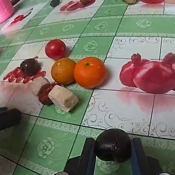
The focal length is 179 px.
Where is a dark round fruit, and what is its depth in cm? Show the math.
Pixel: (113, 145)
Endpoints: (113, 128), (113, 161)
Size in the image = 161 - 128 = 33 px
True size ≈ 2.3 cm
Distance from the camera = focal length × true size / size in the image = 179 × 2.3 / 33 = 12.5 cm
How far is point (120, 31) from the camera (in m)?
0.251
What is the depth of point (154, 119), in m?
0.158
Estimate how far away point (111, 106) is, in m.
0.179
